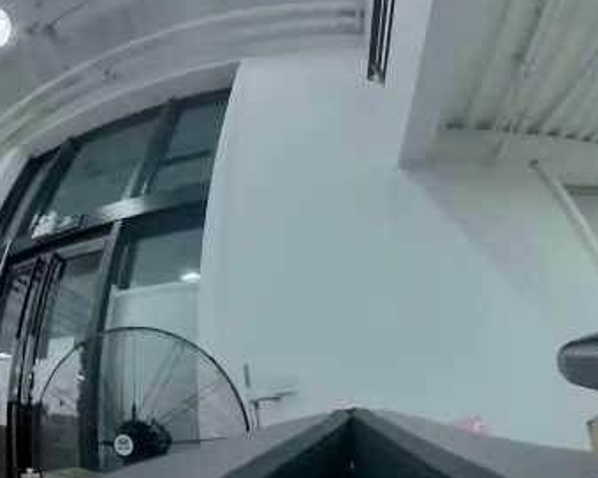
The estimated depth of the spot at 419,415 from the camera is 0.83 metres.
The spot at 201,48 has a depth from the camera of 2.86 metres.
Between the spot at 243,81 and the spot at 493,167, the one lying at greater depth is the spot at 243,81.
